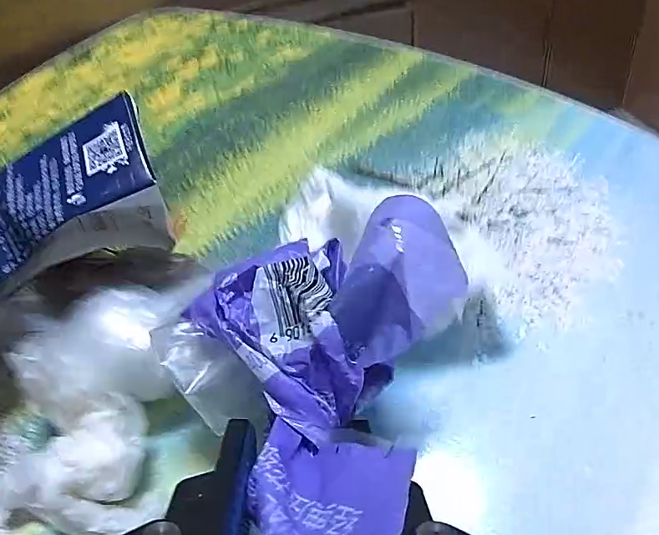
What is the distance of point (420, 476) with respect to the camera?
135 millimetres

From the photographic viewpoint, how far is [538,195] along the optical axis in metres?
0.212

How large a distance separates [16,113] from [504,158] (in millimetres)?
339

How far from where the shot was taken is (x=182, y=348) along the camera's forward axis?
4.73 inches

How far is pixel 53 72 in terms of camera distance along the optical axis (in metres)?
0.373

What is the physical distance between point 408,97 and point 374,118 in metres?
0.029

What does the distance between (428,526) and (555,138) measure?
0.722ft

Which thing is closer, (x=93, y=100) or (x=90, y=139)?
(x=90, y=139)

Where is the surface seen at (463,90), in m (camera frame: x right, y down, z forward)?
(0.077, -0.102, 0.278)

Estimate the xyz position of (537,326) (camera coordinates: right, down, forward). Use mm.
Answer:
(72, 19, 166)

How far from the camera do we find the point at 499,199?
0.211m

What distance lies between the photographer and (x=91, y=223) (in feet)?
0.458

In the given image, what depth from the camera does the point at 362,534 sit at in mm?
81

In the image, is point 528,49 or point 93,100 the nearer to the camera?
point 93,100

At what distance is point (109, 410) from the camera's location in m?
0.131

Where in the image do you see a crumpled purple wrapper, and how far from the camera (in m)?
(337, 338), 0.110 m

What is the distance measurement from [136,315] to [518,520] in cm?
12.3
